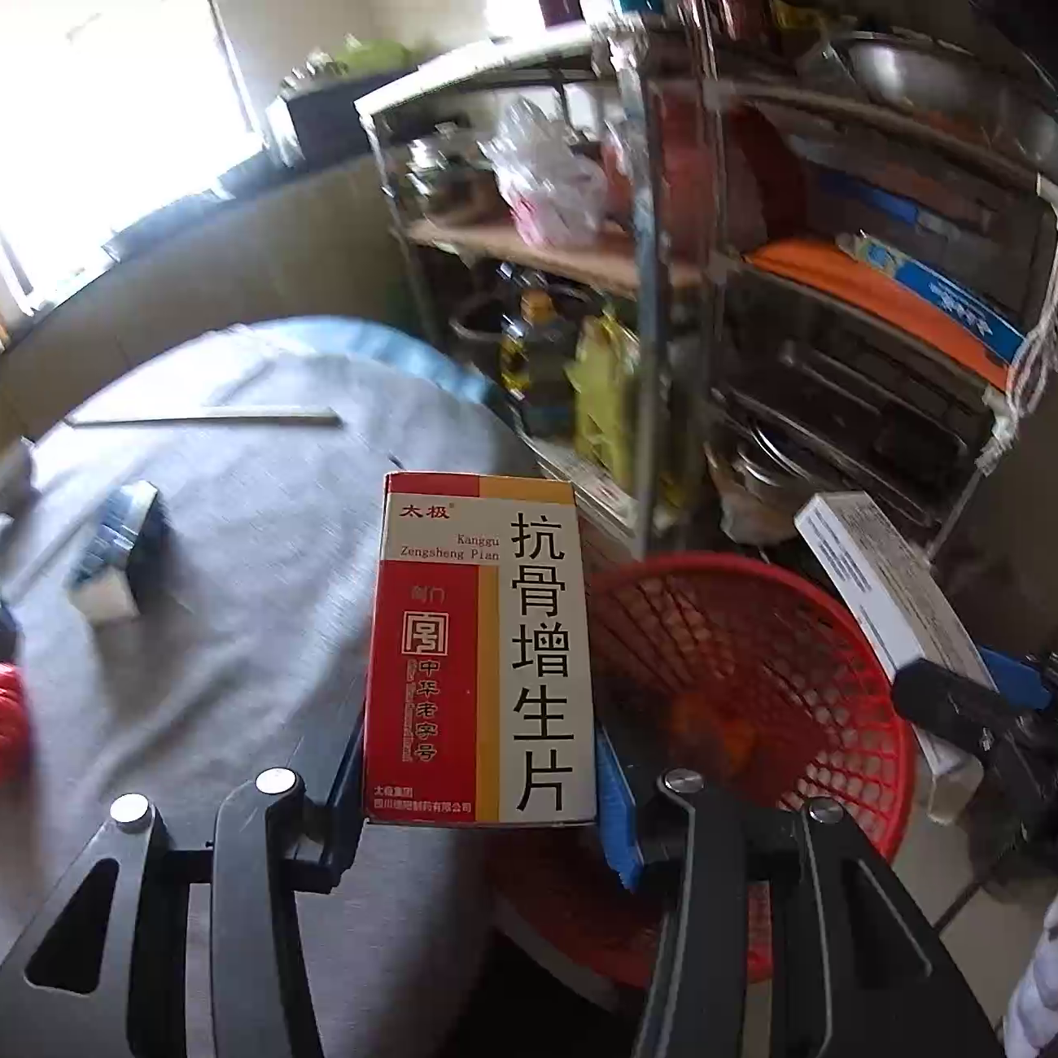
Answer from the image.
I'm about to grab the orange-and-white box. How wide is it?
44 mm

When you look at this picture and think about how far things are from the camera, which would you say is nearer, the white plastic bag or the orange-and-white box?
the orange-and-white box

